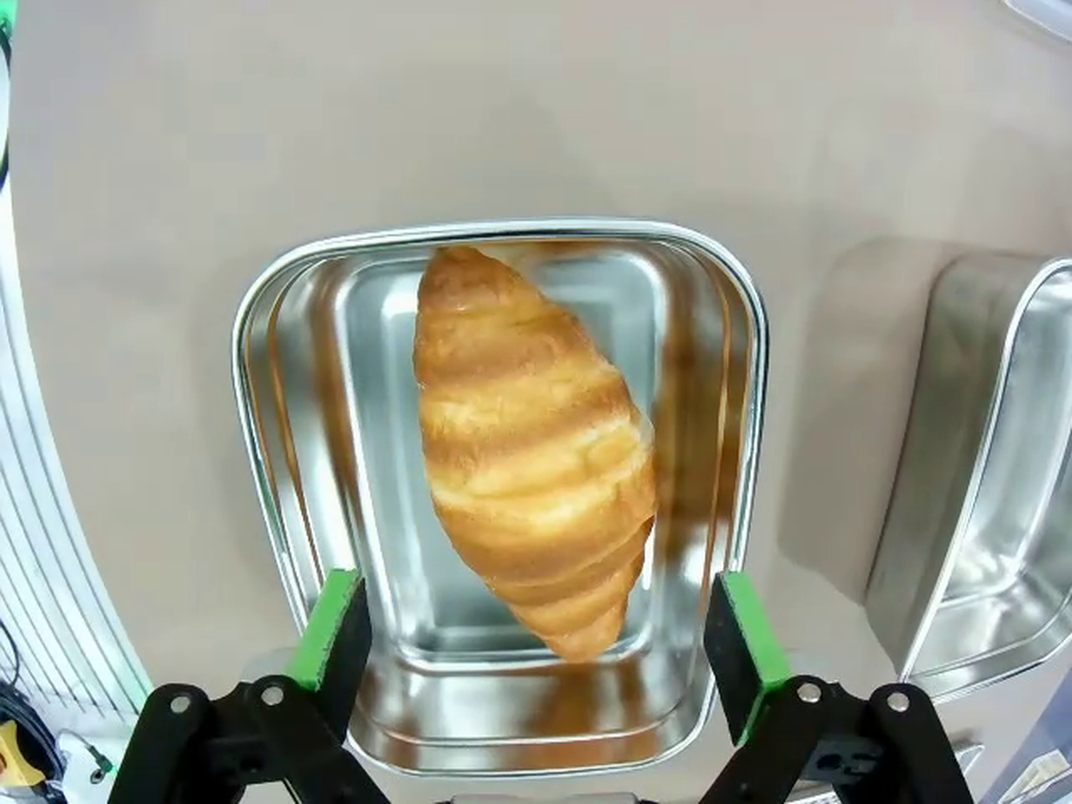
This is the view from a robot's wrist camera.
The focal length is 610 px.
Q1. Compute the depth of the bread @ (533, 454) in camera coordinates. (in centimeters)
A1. about 15.4 cm

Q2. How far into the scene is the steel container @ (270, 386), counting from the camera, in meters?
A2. about 0.147 m

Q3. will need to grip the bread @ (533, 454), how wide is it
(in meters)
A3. about 0.061 m

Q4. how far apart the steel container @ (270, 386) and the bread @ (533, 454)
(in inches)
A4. about 2.8 in

